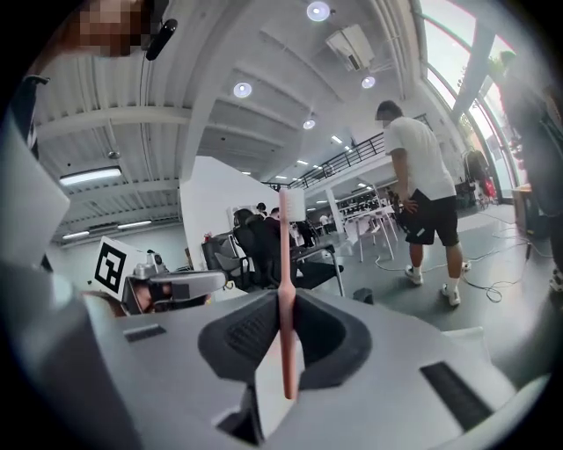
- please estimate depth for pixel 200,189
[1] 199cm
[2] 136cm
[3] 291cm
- [3]
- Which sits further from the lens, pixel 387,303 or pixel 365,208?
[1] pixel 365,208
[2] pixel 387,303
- [1]
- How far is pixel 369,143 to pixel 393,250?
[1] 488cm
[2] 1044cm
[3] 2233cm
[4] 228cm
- [1]
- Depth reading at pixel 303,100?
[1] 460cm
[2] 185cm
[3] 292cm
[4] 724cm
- [1]
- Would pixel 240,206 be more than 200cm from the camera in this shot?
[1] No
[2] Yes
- [2]
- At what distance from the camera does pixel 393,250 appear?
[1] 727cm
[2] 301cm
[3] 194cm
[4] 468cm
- [3]
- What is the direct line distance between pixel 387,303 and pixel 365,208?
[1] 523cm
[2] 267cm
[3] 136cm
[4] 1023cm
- [1]
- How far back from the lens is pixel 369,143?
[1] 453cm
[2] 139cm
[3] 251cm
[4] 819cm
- [1]
